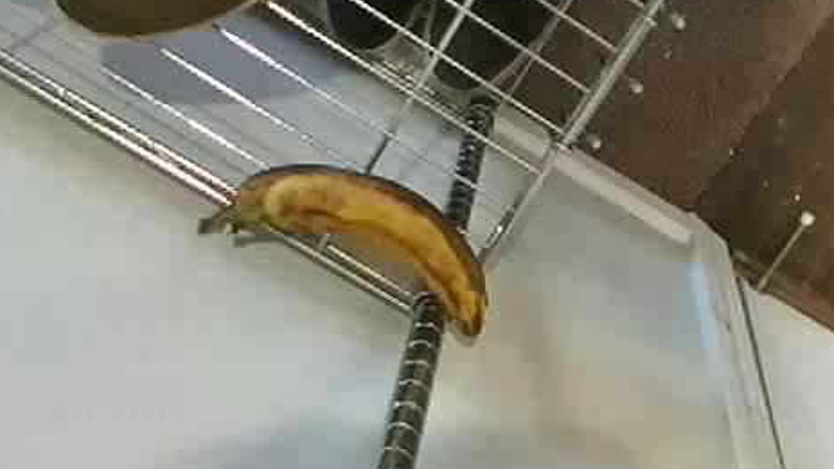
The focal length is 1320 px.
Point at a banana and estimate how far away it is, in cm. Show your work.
Location: (360, 211)
Opposite edges: (241, 185), (484, 279)
Span in the image = √((484 − 241)² + (279 − 185)²) = 261 px
Physical span ≈ 15.7 cm
Distance = focal length × physical span ÷ span in the image = 1320 × 15.7 ÷ 261 = 79.4 cm
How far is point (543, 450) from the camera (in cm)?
89.5
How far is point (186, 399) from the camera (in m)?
0.713
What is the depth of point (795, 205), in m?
1.507
